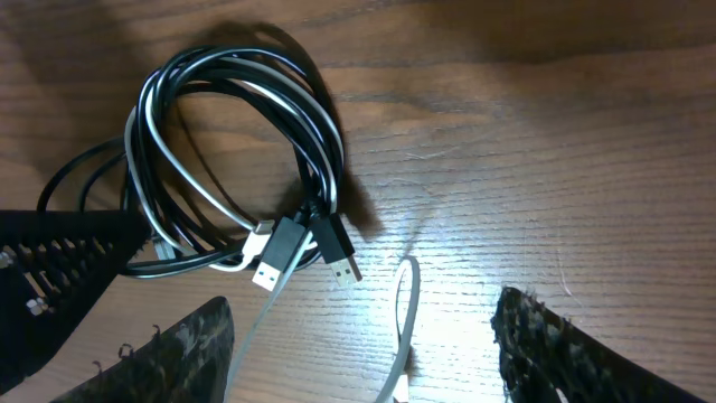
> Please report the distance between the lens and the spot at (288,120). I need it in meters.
0.170 meters
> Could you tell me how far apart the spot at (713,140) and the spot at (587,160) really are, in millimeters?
40 millimeters
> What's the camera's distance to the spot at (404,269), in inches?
7.2 inches
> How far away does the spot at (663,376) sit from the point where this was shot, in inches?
6.3 inches
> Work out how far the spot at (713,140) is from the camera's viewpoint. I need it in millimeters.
132 millimeters
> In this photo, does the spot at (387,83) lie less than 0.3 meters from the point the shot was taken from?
yes
